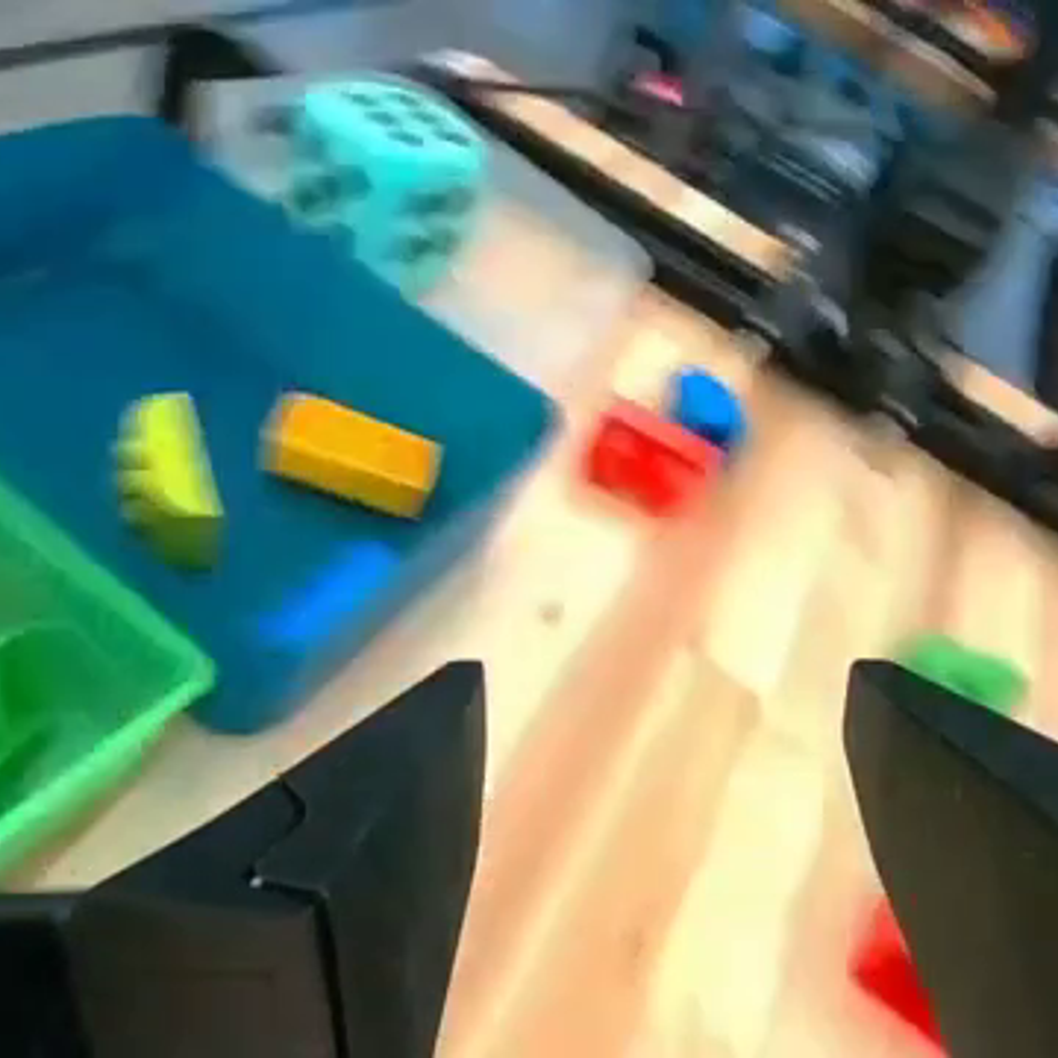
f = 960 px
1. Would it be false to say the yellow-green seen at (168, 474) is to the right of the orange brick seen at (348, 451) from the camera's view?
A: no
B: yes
B
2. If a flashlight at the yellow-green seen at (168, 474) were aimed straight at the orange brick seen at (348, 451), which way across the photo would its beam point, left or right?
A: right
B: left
A
